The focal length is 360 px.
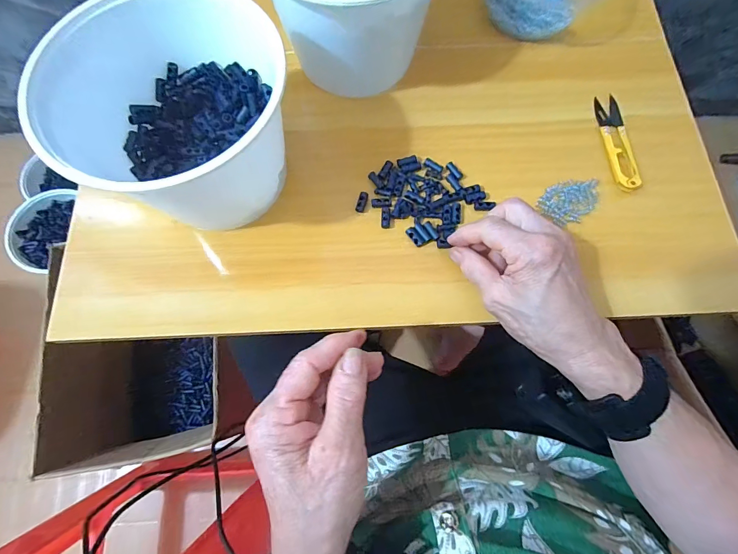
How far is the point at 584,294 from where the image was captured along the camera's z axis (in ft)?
0.817

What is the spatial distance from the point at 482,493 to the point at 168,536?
73.4 centimetres

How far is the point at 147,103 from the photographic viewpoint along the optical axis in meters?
0.316

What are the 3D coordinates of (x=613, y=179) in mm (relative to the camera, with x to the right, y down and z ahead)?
(227, -90, 335)

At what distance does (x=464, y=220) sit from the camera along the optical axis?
1.076ft

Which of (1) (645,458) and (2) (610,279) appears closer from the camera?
(1) (645,458)

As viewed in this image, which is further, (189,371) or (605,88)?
(189,371)

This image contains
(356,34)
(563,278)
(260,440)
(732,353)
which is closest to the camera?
(260,440)

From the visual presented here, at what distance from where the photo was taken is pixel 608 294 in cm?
30.7

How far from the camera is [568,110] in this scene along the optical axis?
0.366 meters

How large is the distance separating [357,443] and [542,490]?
17.1 cm

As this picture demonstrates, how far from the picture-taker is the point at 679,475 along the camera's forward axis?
240 mm

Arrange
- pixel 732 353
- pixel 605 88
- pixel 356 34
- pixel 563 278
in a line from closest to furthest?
pixel 563 278 → pixel 356 34 → pixel 605 88 → pixel 732 353

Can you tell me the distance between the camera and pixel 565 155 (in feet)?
1.144

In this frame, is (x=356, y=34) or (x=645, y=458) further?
(x=356, y=34)

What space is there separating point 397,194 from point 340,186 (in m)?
0.055

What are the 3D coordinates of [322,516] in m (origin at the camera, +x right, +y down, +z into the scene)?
(-0.023, 0.119, 0.180)

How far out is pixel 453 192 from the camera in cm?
33.1

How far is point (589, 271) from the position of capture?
12.37 inches

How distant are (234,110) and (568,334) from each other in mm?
318

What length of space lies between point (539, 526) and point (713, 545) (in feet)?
0.353

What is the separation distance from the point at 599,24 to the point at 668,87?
103 mm

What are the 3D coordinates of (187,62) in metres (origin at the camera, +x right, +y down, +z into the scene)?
(-0.155, -0.183, 0.308)
